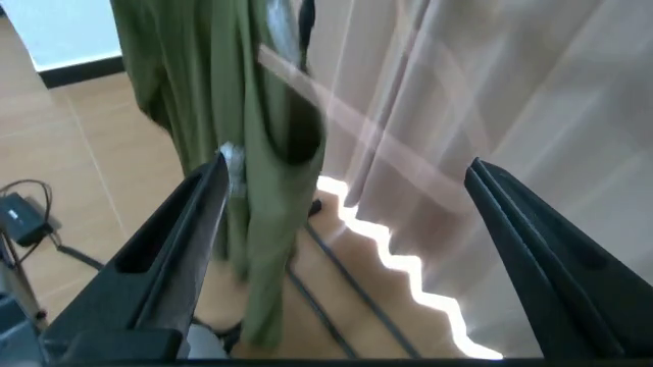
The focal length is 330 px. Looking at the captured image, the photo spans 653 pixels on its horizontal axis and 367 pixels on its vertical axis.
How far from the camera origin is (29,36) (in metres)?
1.327

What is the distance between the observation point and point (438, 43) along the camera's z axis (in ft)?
2.118

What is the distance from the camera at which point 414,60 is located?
70.1 cm

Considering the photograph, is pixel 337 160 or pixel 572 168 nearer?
pixel 572 168

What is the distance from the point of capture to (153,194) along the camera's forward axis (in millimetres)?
1220

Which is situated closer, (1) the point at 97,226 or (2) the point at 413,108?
(2) the point at 413,108

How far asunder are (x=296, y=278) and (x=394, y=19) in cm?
82.0

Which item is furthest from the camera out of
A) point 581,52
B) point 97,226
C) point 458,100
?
point 97,226

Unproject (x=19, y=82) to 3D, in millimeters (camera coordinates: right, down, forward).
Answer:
(-1378, -467, 1492)

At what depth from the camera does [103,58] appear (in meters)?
1.531

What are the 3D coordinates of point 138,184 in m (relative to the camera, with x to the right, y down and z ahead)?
(-0.694, -0.002, 1.241)

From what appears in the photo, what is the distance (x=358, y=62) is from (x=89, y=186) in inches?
42.39

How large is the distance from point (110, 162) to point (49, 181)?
21.0 centimetres

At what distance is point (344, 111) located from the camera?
0.963 metres

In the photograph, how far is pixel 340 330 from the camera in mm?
1028

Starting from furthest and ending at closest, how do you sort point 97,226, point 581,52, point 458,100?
1. point 97,226
2. point 458,100
3. point 581,52

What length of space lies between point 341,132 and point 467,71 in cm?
45.1

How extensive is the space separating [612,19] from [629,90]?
0.106 m

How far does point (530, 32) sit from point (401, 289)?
840mm

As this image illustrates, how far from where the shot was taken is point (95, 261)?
3.466ft

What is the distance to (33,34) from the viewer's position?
1327mm

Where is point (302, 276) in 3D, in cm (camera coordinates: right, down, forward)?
(-6.9, 31.0, 111.6)

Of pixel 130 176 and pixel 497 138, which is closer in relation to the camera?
pixel 497 138
